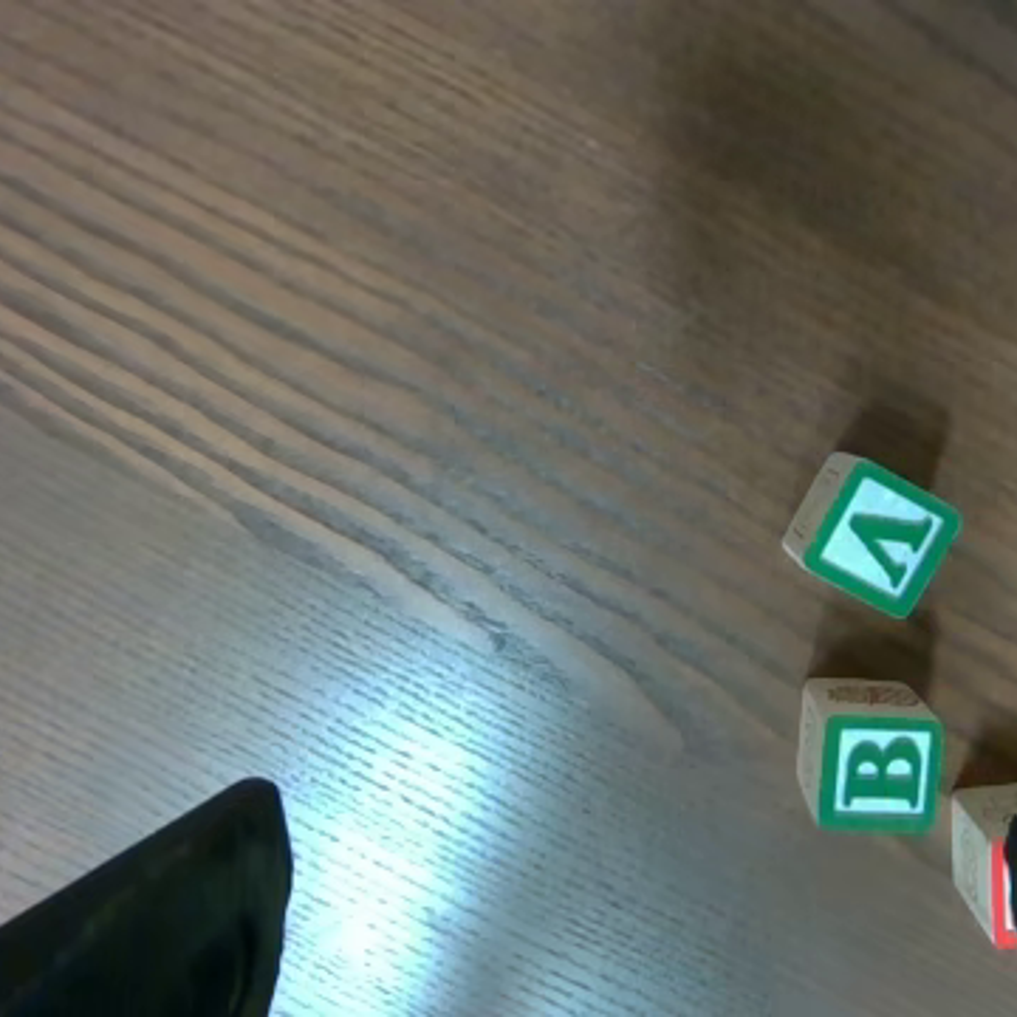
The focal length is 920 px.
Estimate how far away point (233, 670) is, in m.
0.26
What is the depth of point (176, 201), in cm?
24.2
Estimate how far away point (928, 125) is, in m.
0.24
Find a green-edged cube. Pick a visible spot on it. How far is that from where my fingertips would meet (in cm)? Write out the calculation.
Where the fingertips would meet: at (633, 834), depth ≈ 9.5 cm
Green-edged cube: at (871, 535), depth ≈ 22.3 cm
Ahead = object depth - fingertip depth = 22.3 - 9.5 = 12.8 cm
Right of the fingertips ≈ 5.6 cm
Down from the fingertips ≈ -2.7 cm
Distance = √(ahead² + right² + down²) = √(12.8² + 5.6² + (-2.7)²) = 14.2 cm
